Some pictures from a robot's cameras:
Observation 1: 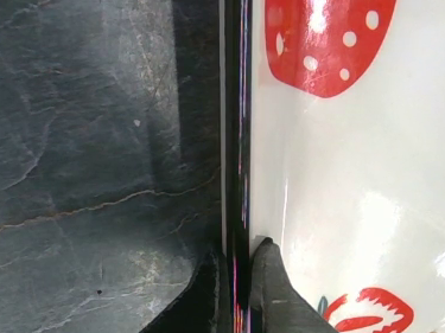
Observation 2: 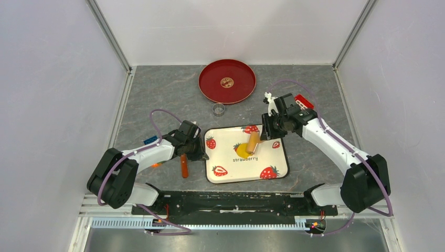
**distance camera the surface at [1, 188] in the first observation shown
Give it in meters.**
0.114

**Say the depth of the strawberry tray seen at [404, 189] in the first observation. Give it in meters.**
0.169

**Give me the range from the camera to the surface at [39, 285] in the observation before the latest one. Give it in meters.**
0.131

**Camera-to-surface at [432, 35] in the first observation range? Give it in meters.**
0.141

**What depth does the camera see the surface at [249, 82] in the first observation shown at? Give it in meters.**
0.118

